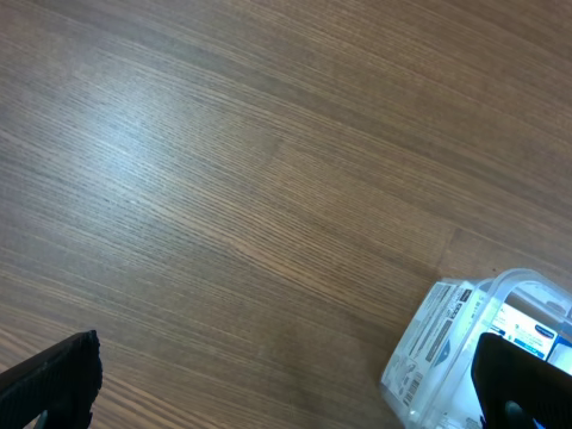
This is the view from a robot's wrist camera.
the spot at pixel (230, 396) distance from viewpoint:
30 cm.
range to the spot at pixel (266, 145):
31 cm.
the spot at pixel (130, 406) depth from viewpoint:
29 cm.
